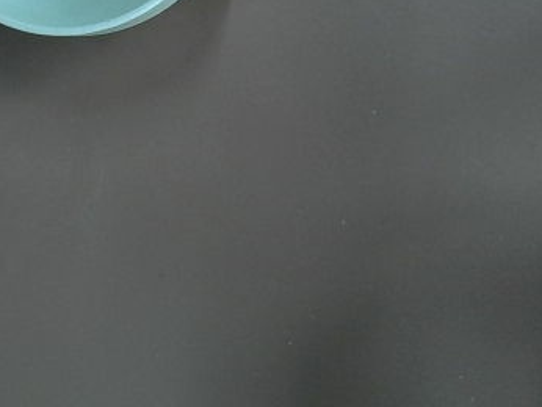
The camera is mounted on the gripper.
what is distance of the spot at pixel (392, 38) to the camera
A. 521 mm
B. 322 mm
B. 322 mm
Camera distance of the spot at pixel (94, 249)?
A. 525 mm
B. 342 mm
C. 146 mm
D. 223 mm
B. 342 mm
distance camera the spot at pixel (50, 108)
A. 343 mm
B. 157 mm
A. 343 mm
Quick one: depth of the spot at pixel (370, 351)?
A. 328 mm
B. 483 mm
C. 223 mm
A. 328 mm
At what distance from the camera does the spot at pixel (356, 291) appear?
A. 328 mm
B. 174 mm
A. 328 mm
Determine whether the spot at pixel (538, 243) is located at a distance greater than 800 mm from the camera.
A. No
B. Yes
A. No
What's the distance between the spot at pixel (356, 291) and the spot at pixel (370, 351)?
27 mm
